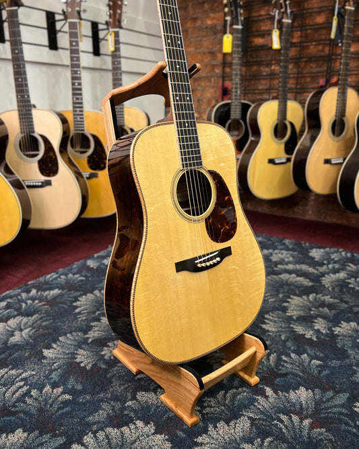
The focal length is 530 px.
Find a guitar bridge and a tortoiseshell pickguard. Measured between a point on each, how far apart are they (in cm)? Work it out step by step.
Guitar bridge: pixel (203, 261), depth ≈ 116.2 cm
Tortoiseshell pickguard: pixel (221, 213), depth ≈ 120.0 cm
Offset across the image ≈ 11.5 cm
Depth offset = 120.0 − 116.2 = 3.8 cm
Straight-line distance = √(offset across the image² + depth offset²) = √(11.5² + 3.8²) = 12.1 cm
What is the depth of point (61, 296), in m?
1.660
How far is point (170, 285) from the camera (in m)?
1.118
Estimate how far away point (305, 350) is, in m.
1.371
